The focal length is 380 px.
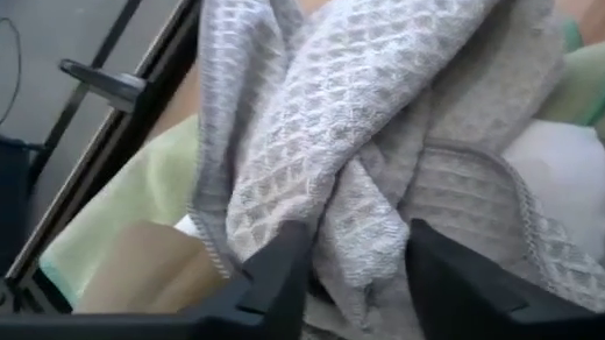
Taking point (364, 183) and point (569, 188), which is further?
point (569, 188)

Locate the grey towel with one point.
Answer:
(411, 113)

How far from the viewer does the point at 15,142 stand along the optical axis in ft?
5.23

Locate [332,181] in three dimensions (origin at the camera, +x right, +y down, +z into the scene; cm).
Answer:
(0.9, 0.3, 11.1)

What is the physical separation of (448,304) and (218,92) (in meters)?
0.12

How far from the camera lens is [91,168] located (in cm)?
27.3

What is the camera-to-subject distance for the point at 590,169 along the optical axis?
0.443 feet

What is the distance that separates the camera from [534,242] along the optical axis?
115 millimetres

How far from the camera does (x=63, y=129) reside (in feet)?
5.50

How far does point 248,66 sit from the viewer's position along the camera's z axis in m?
0.16

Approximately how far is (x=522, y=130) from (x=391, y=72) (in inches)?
2.57

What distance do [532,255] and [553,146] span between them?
0.173ft

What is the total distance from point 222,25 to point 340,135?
87mm

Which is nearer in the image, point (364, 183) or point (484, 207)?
point (364, 183)

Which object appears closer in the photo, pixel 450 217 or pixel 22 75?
pixel 450 217

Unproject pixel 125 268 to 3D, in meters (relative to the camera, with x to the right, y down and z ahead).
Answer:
(-0.065, 0.036, 0.140)

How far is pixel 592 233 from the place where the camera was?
0.13 meters

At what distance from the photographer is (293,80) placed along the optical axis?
0.436 ft
